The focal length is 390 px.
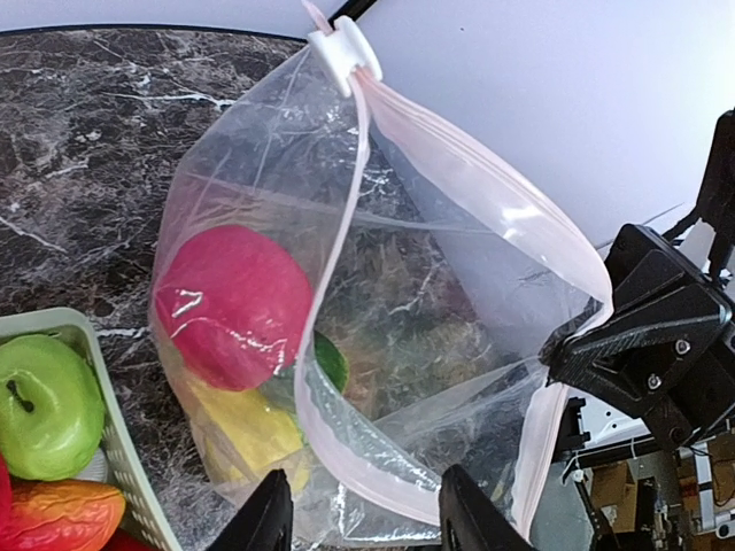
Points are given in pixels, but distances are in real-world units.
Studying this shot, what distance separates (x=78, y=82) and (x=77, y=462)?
1.196 feet

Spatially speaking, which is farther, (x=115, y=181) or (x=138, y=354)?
(x=115, y=181)

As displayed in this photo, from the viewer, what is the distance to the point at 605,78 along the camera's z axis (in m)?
0.463

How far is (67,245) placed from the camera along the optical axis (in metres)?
0.257

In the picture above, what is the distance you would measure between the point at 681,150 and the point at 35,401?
0.748 metres

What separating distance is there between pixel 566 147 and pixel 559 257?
0.558 m

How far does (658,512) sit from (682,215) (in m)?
3.492

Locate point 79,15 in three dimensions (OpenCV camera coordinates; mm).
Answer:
(-335, -315, 317)

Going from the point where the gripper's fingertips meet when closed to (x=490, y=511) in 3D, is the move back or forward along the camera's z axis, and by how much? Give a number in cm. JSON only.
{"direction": "back", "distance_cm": 2.5}

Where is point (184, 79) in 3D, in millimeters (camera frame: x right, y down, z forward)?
(-210, -240, 406)

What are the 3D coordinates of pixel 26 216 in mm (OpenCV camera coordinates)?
(-266, -49, 237)

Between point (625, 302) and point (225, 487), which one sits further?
point (225, 487)

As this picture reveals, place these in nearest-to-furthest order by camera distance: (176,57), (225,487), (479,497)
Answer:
1. (479,497)
2. (225,487)
3. (176,57)

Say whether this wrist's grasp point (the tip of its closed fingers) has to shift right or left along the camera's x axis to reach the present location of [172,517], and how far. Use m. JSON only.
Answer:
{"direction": "left", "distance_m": 0.140}

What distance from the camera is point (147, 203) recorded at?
0.323 metres

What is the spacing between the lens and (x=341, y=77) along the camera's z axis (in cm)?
7.2

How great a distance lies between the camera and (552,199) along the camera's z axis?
22.80 inches

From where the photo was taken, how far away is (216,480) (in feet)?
0.856

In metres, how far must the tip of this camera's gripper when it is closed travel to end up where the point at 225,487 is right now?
0.219

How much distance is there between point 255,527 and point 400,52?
0.731m

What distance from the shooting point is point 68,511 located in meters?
0.135

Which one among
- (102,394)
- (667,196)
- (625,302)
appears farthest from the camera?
(667,196)

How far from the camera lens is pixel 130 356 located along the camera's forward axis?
10.43 inches

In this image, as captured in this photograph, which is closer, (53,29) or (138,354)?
(138,354)

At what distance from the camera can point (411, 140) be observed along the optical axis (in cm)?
8.4

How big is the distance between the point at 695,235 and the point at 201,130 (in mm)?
449

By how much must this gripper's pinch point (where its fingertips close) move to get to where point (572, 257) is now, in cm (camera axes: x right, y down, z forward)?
(5.5, -5.9, 0.2)
